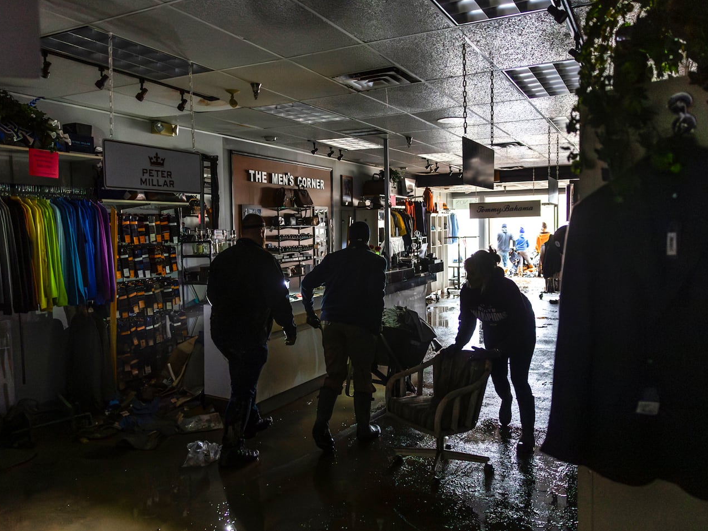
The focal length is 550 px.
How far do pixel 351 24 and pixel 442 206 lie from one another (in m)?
12.9

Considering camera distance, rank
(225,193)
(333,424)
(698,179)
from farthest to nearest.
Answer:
1. (225,193)
2. (333,424)
3. (698,179)

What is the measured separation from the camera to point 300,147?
930cm

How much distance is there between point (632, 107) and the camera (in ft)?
5.08

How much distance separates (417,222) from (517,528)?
10278 mm

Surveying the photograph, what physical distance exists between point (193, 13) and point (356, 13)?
1.04 metres

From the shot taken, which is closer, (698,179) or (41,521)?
(698,179)

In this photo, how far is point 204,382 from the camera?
221 inches

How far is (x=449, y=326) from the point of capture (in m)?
9.64

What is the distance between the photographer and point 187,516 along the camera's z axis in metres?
3.27

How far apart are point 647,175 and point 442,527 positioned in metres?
2.35

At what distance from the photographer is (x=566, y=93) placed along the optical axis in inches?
237

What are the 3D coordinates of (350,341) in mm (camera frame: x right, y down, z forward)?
(-34, 591, 4251)

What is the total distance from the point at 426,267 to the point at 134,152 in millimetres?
5839

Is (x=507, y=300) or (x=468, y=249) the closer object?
(x=507, y=300)

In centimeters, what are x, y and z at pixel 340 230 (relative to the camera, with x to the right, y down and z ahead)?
(-28, -71, 1106)

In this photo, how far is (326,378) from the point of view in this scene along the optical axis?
425 cm

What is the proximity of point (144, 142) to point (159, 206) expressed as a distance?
0.85 meters

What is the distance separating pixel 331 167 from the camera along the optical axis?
10.7 metres

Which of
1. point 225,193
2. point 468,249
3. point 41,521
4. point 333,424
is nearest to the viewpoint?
point 41,521

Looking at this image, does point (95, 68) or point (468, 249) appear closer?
point (95, 68)

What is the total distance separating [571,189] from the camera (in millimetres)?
9177

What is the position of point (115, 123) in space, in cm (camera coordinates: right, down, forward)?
(-270, -160, 603)
